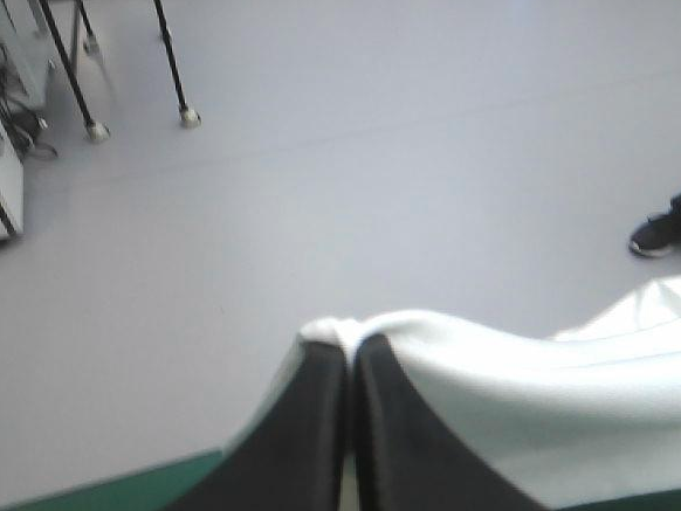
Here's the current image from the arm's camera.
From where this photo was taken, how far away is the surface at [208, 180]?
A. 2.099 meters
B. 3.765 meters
A
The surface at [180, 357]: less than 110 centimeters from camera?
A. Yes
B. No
B
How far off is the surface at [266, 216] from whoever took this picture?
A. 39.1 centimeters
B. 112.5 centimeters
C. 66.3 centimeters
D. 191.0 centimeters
D
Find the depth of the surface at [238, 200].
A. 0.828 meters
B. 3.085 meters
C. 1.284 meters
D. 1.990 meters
D
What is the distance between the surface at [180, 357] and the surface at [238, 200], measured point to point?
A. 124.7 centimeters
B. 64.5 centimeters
B
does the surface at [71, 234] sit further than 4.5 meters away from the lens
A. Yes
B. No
B
